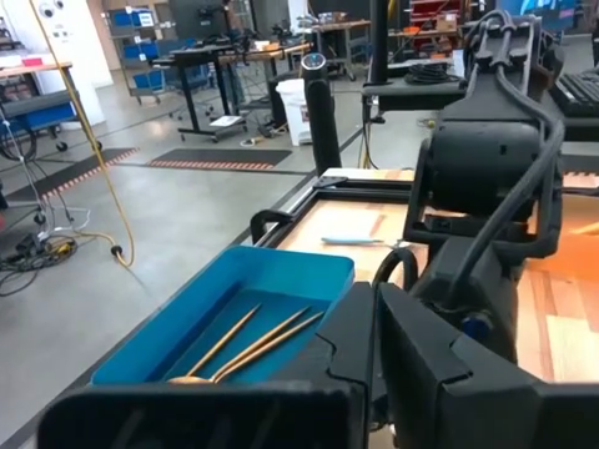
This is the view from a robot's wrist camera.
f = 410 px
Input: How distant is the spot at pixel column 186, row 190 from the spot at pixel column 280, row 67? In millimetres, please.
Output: 2320
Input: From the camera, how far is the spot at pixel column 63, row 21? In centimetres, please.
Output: 497.9
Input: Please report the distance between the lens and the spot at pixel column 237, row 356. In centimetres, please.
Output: 46.8
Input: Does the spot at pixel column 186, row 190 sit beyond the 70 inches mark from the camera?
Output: Yes
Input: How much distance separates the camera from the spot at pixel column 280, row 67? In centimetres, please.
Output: 491.0
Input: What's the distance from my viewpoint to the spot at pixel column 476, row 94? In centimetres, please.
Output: 26.5
